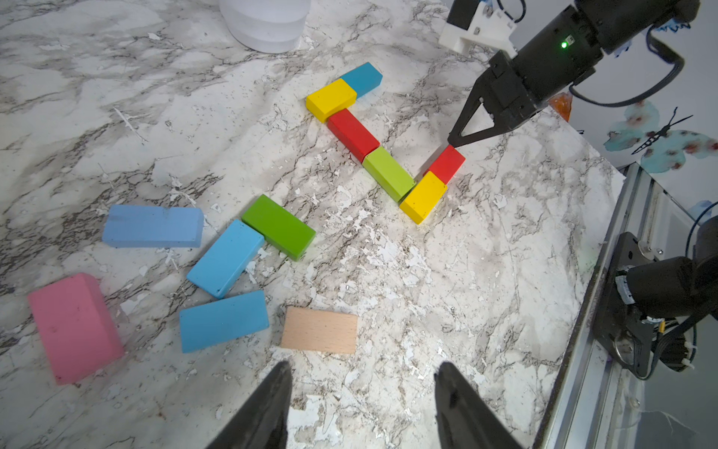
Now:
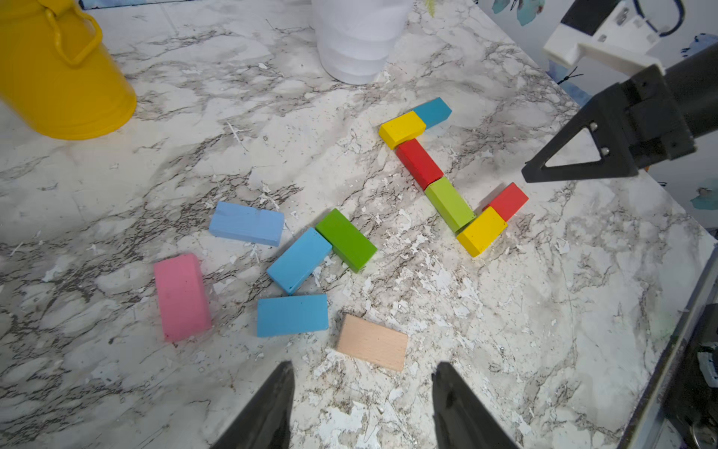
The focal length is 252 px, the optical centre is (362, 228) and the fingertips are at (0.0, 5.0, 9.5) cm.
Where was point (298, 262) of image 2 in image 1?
[224, 261]
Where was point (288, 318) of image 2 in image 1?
[221, 325]
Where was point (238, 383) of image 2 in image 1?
[168, 409]
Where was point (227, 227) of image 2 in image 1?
[129, 234]
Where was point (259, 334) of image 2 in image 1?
[185, 349]
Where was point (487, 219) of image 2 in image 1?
[428, 184]
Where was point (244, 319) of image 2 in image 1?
[166, 336]
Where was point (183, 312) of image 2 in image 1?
[80, 344]
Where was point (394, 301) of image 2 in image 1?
[341, 282]
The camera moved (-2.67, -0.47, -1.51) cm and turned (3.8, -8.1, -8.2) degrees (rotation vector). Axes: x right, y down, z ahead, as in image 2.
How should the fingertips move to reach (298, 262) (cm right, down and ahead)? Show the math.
In image 1: (224, 261)
Lens distortion: small
With the camera's turn undone = (224, 261) rotated by (-3.8, 8.1, 8.2) degrees = (262, 259)
Parallax in x = 262 − 298 = -36 px
Pixels from centre = 262 − 362 = -100 px
Depth = (focal length × move right − pixels from centre × move ahead) / parallax = (252 × (-2.67) − (-100) × (-1.51)) / (-36) = (-672.84 − 151) / (-36) = -823.84 / (-36) = 22.9 cm
Right of the camera ≈ -5.8 cm
Down from the camera ≈ 2.9 cm
From the fingertips = (right, down, depth) − fingertips = (-5.8, 2.9, 22.9) − (0.0, 5.0, 9.5) = (-5.8, -2.1, 13.4) cm
If I closed now, would that point be between the fingertips? no
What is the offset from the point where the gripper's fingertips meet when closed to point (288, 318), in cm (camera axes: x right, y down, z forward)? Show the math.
In image 1: (221, 325)
Lens distortion: small
With the camera's turn undone = (221, 325) rotated by (-3.8, 8.1, 8.2) degrees = (249, 319)
Parallax in x = 249 − 288 = -39 px
Pixels from centre = 249 − 362 = -113 px
Depth = (focal length × move right − pixels from centre × move ahead) / parallax = (252 × (-2.67) − (-113) × (-1.51)) / (-39) = (-672.84 − 170.63) / (-39) = -843.47 / (-39) = 21.6 cm
Right of the camera ≈ -6.3 cm
Down from the camera ≈ 7.3 cm
From the fingertips = (right, down, depth) − fingertips = (-6.3, 7.3, 21.6) − (0.0, 5.0, 9.5) = (-6.3, 2.3, 12.1) cm
If I closed now, would that point be between the fingertips? no
